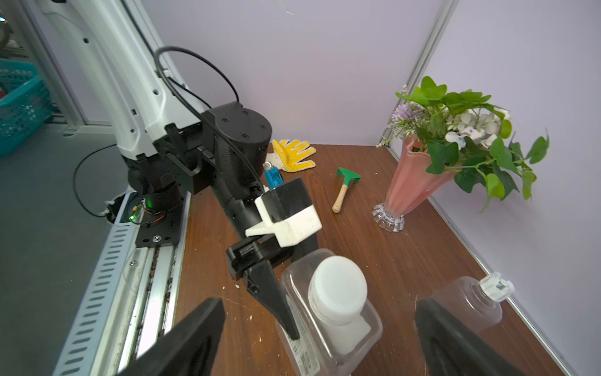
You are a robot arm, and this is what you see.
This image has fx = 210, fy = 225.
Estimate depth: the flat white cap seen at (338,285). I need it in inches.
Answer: 5.5 inches
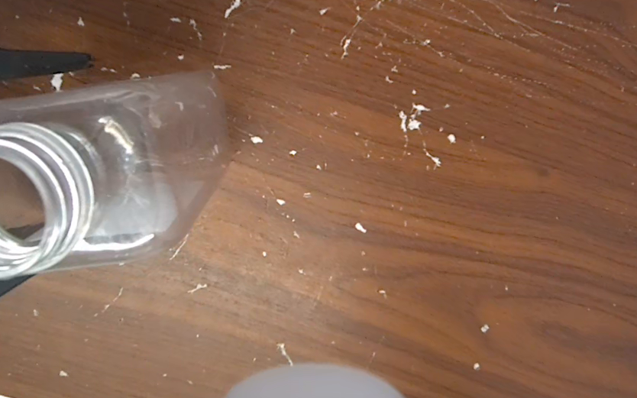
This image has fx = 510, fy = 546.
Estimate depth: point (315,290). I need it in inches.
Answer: 12.8 inches
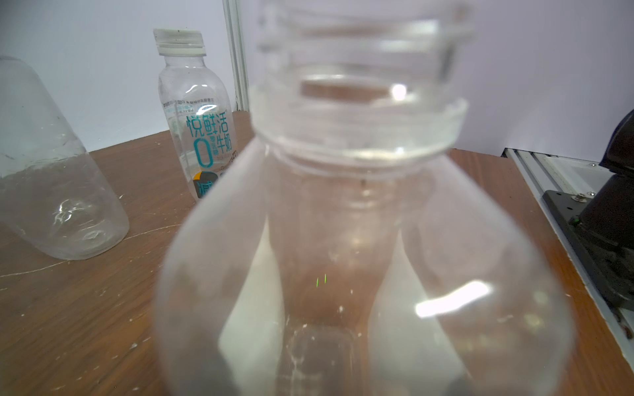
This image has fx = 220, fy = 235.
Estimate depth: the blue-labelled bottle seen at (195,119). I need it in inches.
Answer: 8.7 inches
